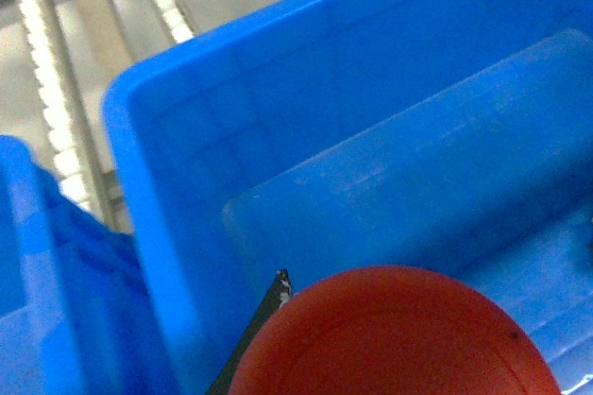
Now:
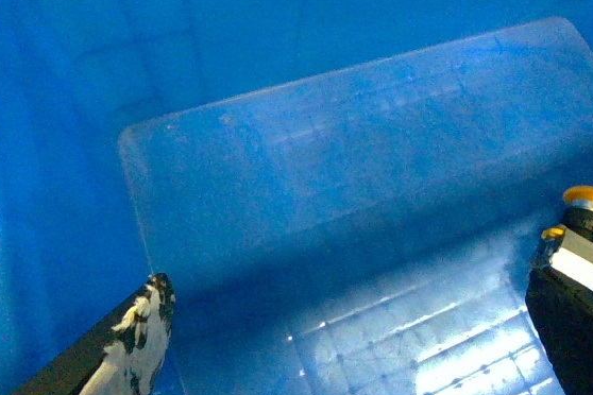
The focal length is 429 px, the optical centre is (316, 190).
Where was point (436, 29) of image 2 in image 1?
[452, 70]
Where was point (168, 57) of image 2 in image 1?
[248, 145]
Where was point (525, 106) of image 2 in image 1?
[552, 112]
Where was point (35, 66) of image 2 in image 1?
[170, 171]
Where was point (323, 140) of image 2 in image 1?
[378, 181]
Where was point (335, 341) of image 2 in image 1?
hidden
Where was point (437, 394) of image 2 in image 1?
hidden
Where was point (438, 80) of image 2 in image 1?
[466, 109]
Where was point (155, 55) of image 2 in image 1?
[239, 146]
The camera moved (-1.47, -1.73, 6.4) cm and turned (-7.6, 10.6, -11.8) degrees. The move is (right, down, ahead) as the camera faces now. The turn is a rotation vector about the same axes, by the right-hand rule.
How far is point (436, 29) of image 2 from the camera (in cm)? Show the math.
In image 1: (452, 70)
Lens distortion: small
With the camera's turn undone = (452, 70) rotated by (7.6, -10.6, 11.8) degrees = (400, 36)
Disparity in x = 400 - 436 = -36 px
Pixels from centre = 400 - 316 = 84 px
Depth = (focal length * move right - pixels from centre * move ahead) / disparity = (429 * (-1.47) - 84 * 6.4) / (-36) = (-630.63 - 537.6) / (-36) = -1168.23 / (-36) = 32.5 cm
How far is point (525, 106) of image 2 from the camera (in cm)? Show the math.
In image 1: (552, 112)
Lens distortion: small
With the camera's turn undone = (552, 112) rotated by (7.6, -10.6, 11.8) degrees = (478, 101)
Disparity in x = 478 - 525 = -47 px
Pixels from centre = 478 - 316 = 162 px
Depth = (focal length * move right - pixels from centre * move ahead) / disparity = (429 * (-1.47) - 162 * 6.4) / (-47) = (-630.63 - 1036.8) / (-47) = -1667.43 / (-47) = 35.5 cm
